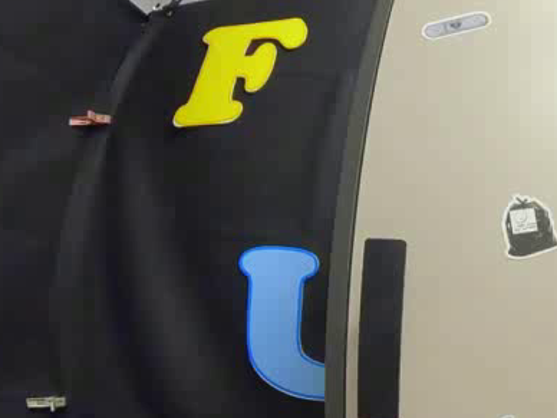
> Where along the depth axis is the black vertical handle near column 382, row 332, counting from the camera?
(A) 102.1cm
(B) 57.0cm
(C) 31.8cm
(C) 31.8cm
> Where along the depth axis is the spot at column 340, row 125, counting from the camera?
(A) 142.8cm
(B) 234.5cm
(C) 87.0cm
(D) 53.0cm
(C) 87.0cm
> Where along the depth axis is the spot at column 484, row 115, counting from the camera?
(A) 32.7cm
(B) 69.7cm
(A) 32.7cm
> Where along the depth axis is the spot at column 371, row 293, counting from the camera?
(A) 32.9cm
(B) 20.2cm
(A) 32.9cm
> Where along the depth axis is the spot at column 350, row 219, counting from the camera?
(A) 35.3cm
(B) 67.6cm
(A) 35.3cm
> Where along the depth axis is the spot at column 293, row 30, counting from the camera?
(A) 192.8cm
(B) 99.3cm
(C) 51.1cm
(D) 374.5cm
(B) 99.3cm
